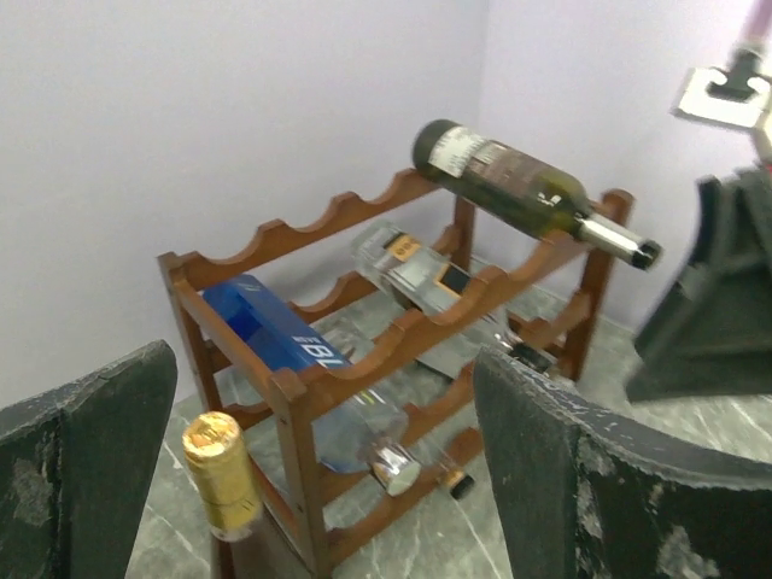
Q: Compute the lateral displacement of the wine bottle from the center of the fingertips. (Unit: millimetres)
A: 179 millimetres to the right
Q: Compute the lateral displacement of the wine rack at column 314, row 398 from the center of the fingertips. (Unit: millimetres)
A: 15 millimetres to the left
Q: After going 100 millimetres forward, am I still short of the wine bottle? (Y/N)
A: Y
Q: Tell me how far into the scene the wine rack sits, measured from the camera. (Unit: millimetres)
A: 366 millimetres
